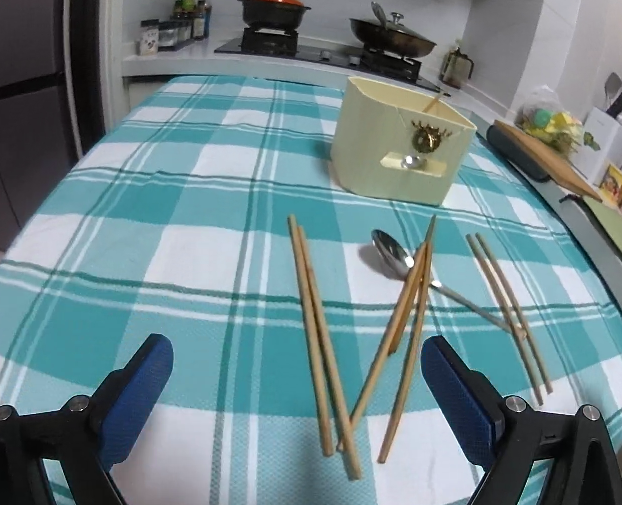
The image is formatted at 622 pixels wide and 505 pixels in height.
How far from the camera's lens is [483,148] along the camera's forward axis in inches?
27.82

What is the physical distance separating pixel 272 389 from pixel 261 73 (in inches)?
29.75

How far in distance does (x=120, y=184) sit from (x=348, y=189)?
11.06 inches

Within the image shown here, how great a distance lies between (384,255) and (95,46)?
2.695ft

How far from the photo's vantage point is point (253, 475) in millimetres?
144

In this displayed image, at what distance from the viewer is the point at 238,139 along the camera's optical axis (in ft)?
1.424

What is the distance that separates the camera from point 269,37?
82.1cm

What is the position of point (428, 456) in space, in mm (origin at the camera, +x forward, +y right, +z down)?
(167, 81, 138)

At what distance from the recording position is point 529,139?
0.658m

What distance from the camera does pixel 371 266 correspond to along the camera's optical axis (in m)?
0.294

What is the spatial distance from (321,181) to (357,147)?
6.6cm

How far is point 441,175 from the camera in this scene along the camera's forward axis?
0.370m

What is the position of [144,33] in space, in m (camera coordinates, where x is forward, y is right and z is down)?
(0.601, -0.447, -0.603)

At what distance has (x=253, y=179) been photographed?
362 millimetres

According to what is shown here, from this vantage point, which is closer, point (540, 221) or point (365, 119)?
point (365, 119)

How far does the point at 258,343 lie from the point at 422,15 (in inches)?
57.71

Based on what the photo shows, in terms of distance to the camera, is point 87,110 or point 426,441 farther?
point 87,110

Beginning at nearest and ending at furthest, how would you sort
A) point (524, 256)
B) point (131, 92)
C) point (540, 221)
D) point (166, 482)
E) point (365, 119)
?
point (166, 482) → point (365, 119) → point (524, 256) → point (540, 221) → point (131, 92)

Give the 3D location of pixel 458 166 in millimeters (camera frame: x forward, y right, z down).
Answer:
(365, 196, -112)

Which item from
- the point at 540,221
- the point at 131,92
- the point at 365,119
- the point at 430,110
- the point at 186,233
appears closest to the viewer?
the point at 186,233

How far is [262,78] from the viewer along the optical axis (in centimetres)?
70.6

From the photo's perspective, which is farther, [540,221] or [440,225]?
[540,221]

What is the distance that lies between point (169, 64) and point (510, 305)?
2.877 feet
